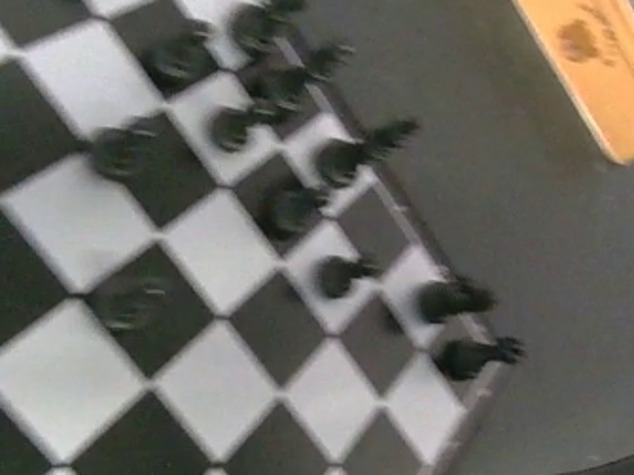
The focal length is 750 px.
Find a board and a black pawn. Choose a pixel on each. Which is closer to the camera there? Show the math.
Board: at (273, 428), depth ≈ 23.5 cm
Black pawn: at (462, 360), depth ≈ 30.0 cm
Comparison: 23.5 < 30.0
Closer: board
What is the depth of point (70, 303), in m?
0.199
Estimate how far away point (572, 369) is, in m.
0.397
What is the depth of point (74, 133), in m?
0.212
